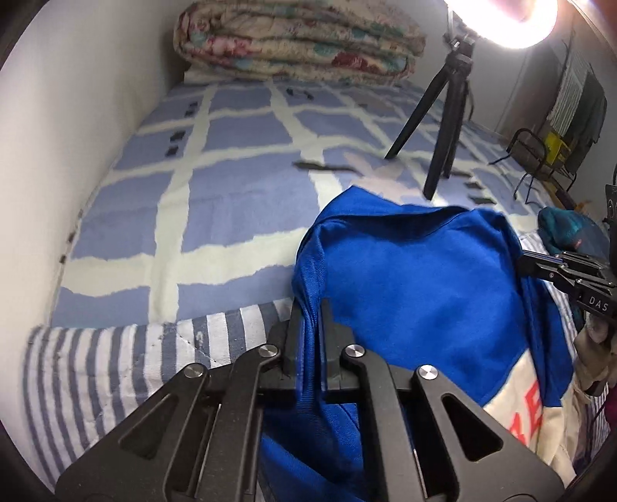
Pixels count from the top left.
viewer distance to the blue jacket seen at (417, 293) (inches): 5.8
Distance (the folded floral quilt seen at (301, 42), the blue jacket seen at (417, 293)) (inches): 27.0
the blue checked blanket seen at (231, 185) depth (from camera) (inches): 9.0
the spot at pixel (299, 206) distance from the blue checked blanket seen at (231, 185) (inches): 3.0
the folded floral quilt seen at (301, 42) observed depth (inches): 18.8
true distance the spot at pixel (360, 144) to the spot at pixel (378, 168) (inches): 2.6
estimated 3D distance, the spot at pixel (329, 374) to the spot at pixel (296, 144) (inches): 11.1
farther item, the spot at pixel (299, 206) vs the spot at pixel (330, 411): spot at pixel (299, 206)
